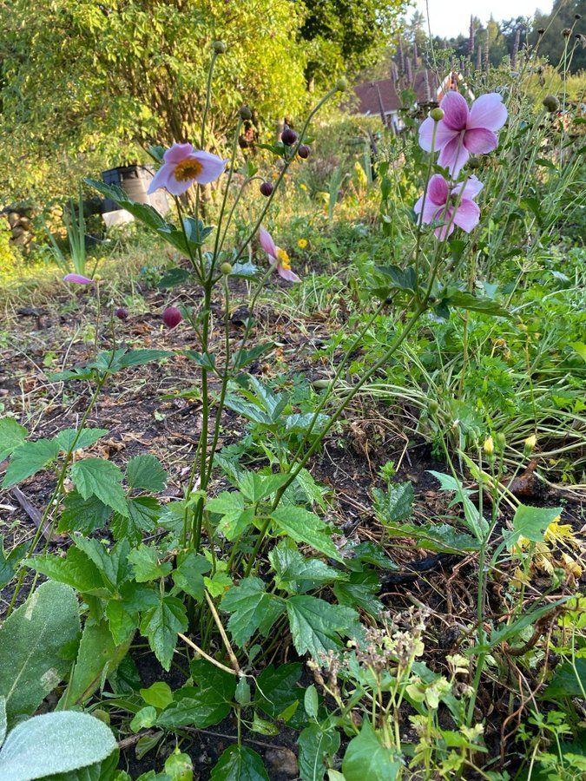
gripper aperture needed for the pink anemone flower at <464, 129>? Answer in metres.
around 0.069 m

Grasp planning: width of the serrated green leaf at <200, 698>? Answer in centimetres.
around 4.5 cm

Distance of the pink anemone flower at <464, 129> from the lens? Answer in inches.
around 19.0 in

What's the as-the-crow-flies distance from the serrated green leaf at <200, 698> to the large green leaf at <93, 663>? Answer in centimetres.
around 8.3 cm

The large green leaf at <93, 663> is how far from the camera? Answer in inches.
around 17.7 in

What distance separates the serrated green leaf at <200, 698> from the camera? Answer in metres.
around 0.437 m

